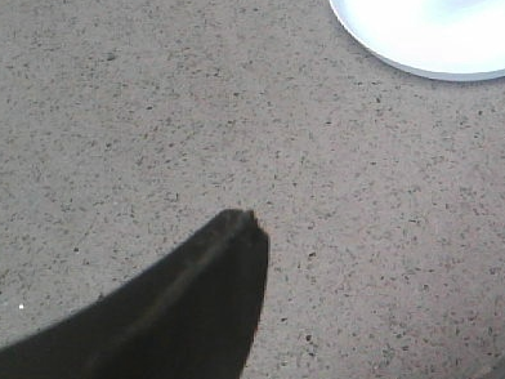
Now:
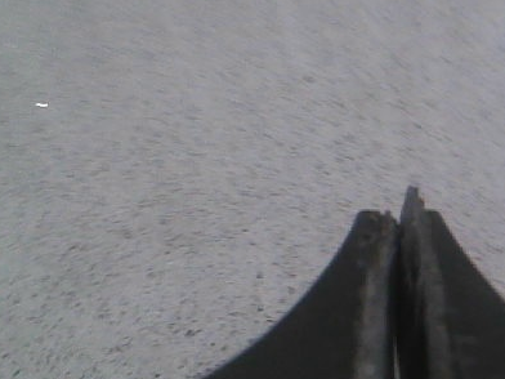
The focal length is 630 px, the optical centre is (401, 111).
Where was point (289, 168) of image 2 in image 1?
[110, 167]
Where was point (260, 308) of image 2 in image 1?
hidden
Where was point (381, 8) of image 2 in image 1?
out of view
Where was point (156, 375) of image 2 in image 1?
out of view
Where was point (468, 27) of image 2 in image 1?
out of view
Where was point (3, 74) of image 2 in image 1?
out of view
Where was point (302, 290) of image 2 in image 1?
hidden
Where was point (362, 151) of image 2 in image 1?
[183, 133]
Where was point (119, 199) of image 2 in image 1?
out of view
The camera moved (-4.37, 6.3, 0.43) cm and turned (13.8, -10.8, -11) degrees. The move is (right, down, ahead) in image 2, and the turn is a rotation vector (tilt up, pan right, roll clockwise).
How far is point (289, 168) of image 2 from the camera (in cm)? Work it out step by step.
Match in image 1: (110, 167)
Lens distortion: small
Corrected for the turn = (110, 167) rotated by (-13.8, 10.8, 11) degrees = (216, 271)
Parallax in y = 271 − 168 = 103 px
Pixels from centre = 271 − 111 = 160 px
Depth = (focal length × move down − pixels from centre × move ahead) ÷ parallax = (630 × 6.3 − 160 × 0.43) ÷ 103 = (3969 − 68.8) ÷ 103 = 3900.2 ÷ 103 = 37.9 cm
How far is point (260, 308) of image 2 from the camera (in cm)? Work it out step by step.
Match in image 1: hidden, so can't triangulate
Depth ≈ 30.5 cm
